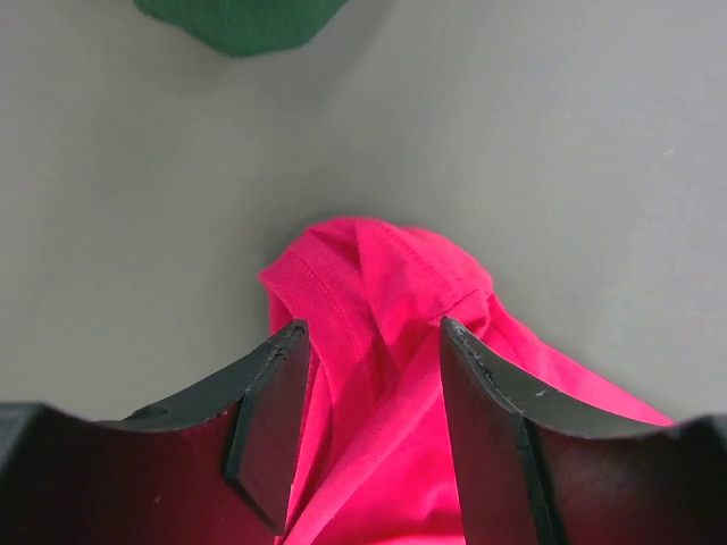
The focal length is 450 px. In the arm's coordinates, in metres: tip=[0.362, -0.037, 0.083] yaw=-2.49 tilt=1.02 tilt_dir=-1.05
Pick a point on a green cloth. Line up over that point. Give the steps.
Green cloth: pixel (239, 27)
Where the gripper would land: (350, 331)
Offset right in the image ~ -0.042 m
Offset up in the image ~ 0.076 m
Image right, in the arm's axes = (cos(yaw), sin(yaw)) = (cos(-2.49), sin(-2.49)) = (-0.795, -0.606)
Image up, in the arm's axes = (-sin(yaw), cos(yaw)) = (0.606, -0.795)
Move = offset right * image right + offset up * image up = -0.042 * (-0.795, -0.606) + 0.076 * (0.606, -0.795) = (0.079, -0.035) m
Goal = tip + move = (0.362, -0.037) + (0.079, -0.035) = (0.441, -0.072) m
Length of the move = sqrt(0.079**2 + (-0.035)**2) = 0.086 m
Lined up to begin with (within 0.02 m)? 0.086 >= 0.02, so no
